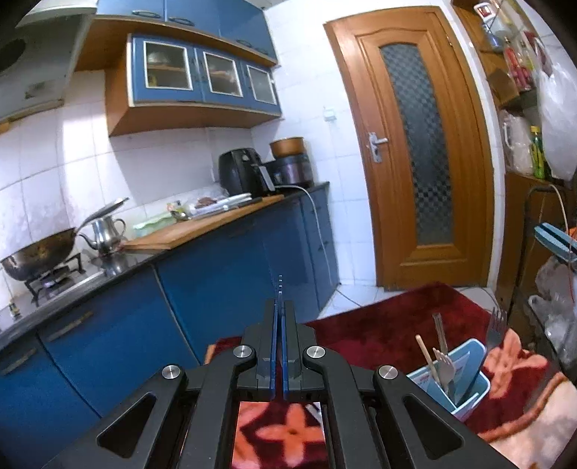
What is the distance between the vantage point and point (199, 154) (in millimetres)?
1247

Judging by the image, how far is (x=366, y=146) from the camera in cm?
125.9

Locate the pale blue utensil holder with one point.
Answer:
[469, 378]

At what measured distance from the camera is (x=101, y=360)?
0.35 metres

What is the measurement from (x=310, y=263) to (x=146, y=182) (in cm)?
98.6

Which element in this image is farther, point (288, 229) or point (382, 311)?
point (288, 229)

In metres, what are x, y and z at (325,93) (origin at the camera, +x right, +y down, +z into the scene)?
(0.252, -0.936, 1.308)

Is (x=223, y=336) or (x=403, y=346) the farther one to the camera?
(x=223, y=336)

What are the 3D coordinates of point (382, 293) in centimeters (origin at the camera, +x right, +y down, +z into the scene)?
(66.1, 40.8, 148.3)

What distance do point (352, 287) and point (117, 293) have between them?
154.8 centimetres

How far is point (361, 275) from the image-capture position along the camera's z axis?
1.64 m

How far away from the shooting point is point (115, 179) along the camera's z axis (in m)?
0.82

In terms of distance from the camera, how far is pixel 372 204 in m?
1.37

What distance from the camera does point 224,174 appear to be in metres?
1.18

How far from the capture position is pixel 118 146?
0.81 m

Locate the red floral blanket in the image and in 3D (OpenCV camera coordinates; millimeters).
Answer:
(390, 319), at (205, 166, 405)

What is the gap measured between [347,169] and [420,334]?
1259 millimetres

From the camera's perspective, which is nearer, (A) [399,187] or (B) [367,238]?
(A) [399,187]

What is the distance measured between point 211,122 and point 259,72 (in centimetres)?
50.7
